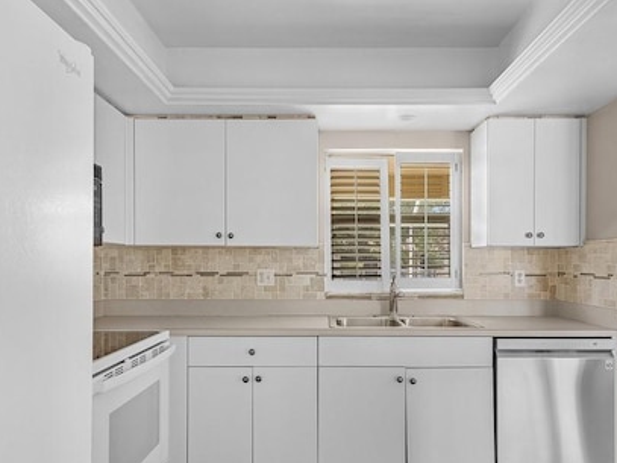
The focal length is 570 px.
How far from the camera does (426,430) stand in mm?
2867

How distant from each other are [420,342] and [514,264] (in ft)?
3.48

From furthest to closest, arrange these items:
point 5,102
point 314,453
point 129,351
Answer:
point 314,453
point 129,351
point 5,102

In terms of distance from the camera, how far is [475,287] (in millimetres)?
3579

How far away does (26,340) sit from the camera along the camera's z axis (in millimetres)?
944

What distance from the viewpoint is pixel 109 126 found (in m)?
3.09

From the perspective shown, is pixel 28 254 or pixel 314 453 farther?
pixel 314 453

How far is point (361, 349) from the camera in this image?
292 centimetres

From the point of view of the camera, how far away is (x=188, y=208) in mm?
3329

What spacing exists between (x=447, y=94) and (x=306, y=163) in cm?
87

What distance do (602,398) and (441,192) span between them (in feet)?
5.14

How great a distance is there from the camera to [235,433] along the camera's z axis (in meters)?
2.91

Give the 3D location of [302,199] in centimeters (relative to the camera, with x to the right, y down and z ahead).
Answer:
(-3, -18, 331)

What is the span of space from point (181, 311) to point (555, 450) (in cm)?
230

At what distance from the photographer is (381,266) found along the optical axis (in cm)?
366

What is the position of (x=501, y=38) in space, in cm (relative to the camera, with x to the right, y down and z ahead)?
(104, -103, 305)

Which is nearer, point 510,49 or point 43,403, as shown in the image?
point 43,403

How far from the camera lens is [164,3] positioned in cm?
277

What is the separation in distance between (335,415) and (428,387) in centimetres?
50

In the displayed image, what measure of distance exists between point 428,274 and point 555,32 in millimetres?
1789

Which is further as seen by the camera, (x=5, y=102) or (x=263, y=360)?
(x=263, y=360)

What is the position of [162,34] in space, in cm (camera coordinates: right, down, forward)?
(-76, -104, 310)

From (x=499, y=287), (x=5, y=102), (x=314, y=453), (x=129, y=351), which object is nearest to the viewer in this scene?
(x=5, y=102)
